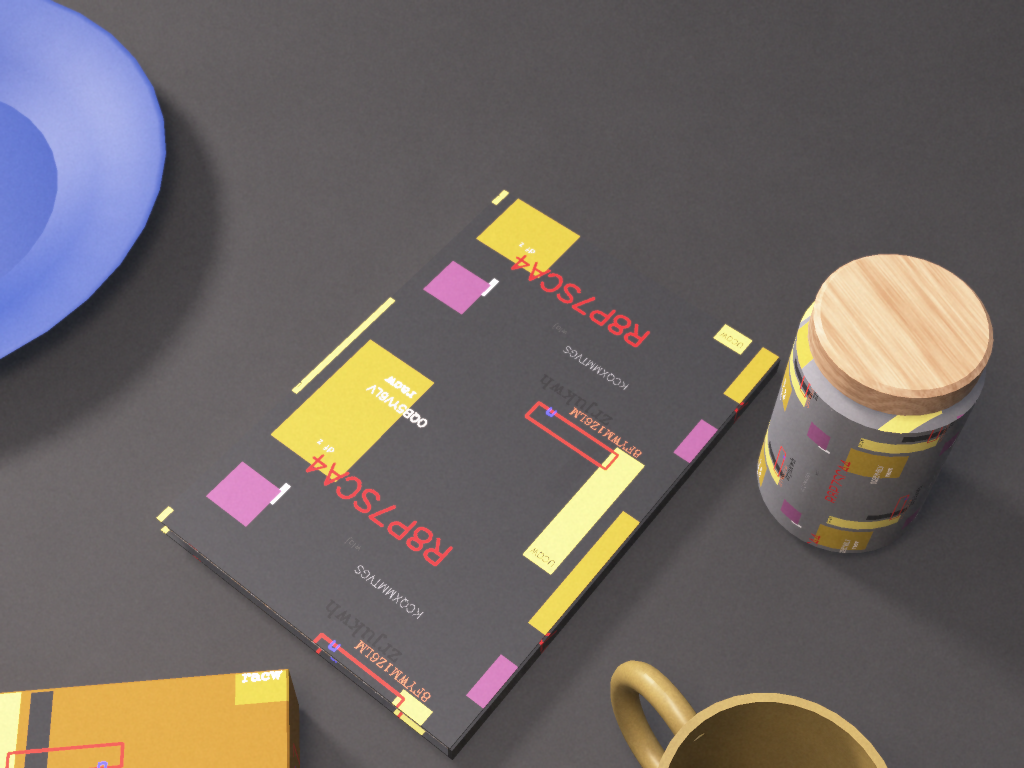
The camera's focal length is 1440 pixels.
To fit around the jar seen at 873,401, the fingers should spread 0.066 metres.
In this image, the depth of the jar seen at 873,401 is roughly 0.492 metres.
